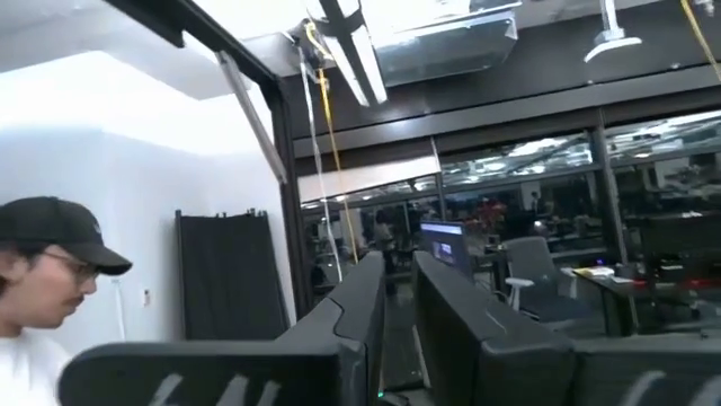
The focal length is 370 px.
**Taking depth into account, what's the distance between the spot at x=121, y=152 and the spot at x=356, y=21 (cm)? Number only.**
235

**What's the depth of the spot at x=109, y=191 in this frame (cm)? Number only.**
275

**Do you think the spot at x=702, y=152 or the spot at x=437, y=318 is closer to the camera?**
spot at x=437, y=318

**Report the point-to-point distance between the spot at x=163, y=266 and the spot at x=702, y=152. I need it in cm. Number only.**
522

**please estimate depth for the spot at x=356, y=21
I need it in cm. Number only.**
157

